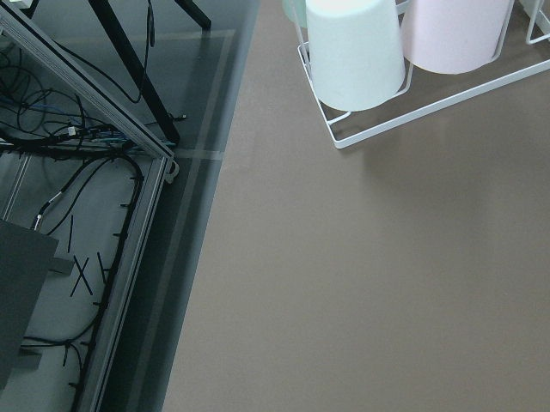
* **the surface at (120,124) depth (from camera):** 114.3 centimetres
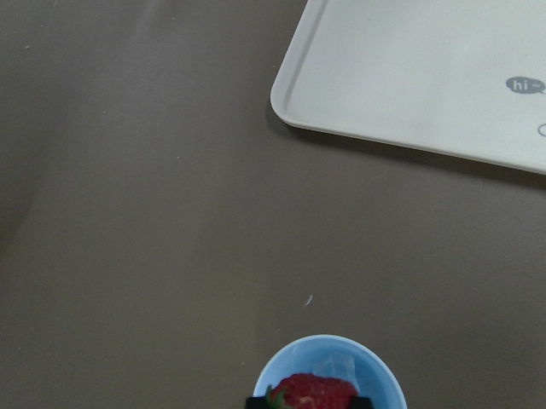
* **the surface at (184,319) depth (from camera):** 31.5 centimetres
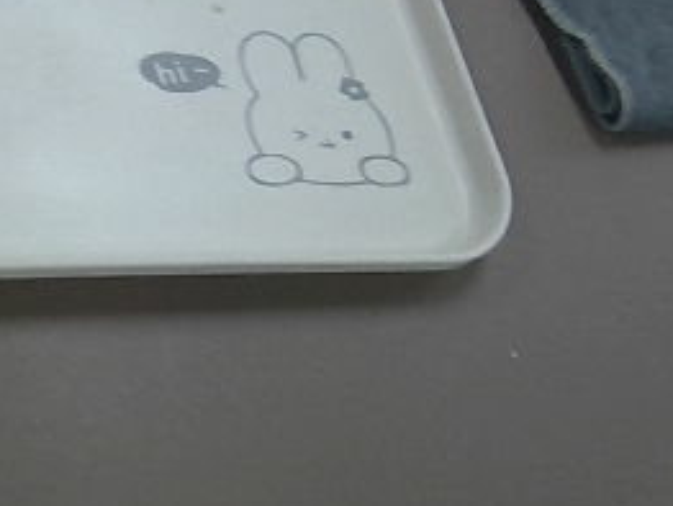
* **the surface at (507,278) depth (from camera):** 40.9 centimetres
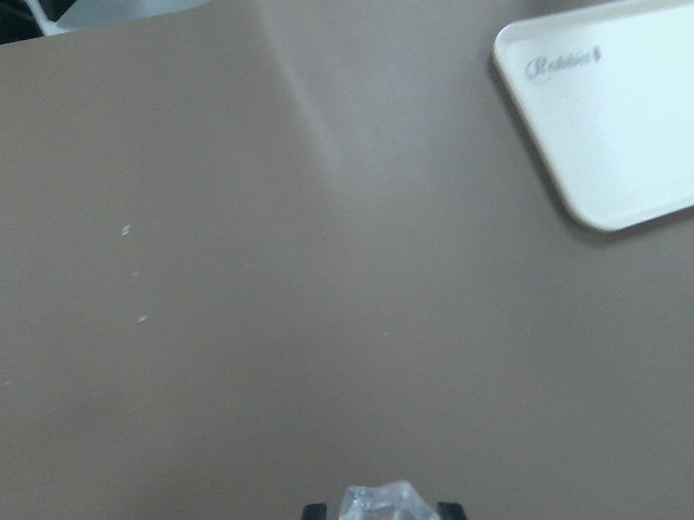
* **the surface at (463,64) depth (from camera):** 47.5 centimetres
